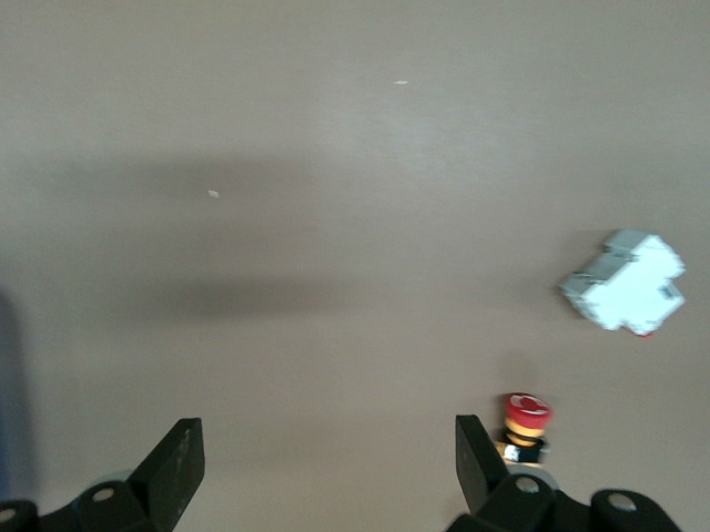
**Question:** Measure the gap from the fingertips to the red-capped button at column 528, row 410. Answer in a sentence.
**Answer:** I estimate 27.4 centimeters.

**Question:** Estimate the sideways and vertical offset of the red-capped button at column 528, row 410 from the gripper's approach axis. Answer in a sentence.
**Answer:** Move the gripper 16.3 centimeters right and 9.0 centimeters down.

